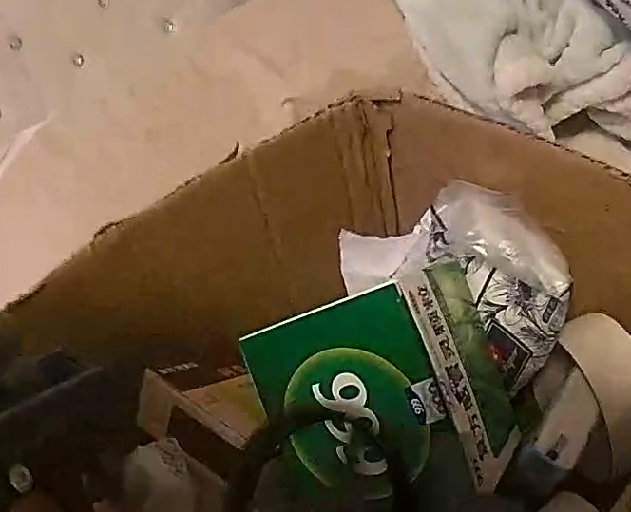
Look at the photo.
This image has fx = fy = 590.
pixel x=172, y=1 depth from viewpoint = 1020 millimetres
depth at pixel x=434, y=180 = 305 millimetres
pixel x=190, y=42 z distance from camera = 550 millimetres
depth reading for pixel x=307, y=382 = 213 millimetres
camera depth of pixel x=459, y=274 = 246 millimetres
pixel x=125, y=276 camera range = 253 millimetres
